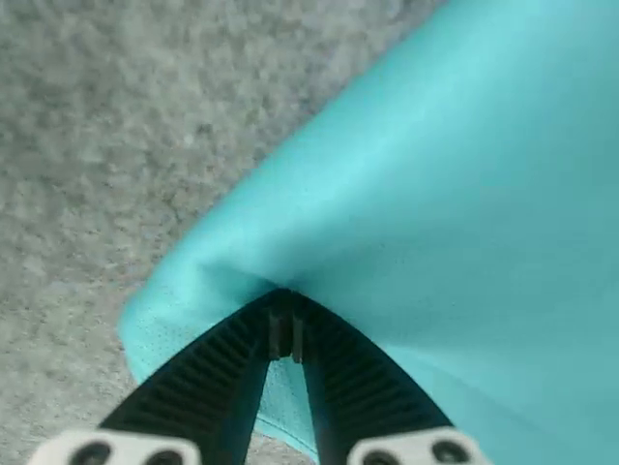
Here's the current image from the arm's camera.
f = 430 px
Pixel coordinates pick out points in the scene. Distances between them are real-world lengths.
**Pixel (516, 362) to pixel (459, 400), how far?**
2.3 centimetres

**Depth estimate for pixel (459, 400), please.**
14.3 centimetres

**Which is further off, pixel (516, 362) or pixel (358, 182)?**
pixel (516, 362)

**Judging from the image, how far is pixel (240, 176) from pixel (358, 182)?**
2.9 centimetres

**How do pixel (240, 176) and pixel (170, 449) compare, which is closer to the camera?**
pixel (170, 449)

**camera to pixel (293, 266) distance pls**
11.9 centimetres

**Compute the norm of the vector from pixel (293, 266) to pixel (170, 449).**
5.8 centimetres

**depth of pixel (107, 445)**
7.1 centimetres

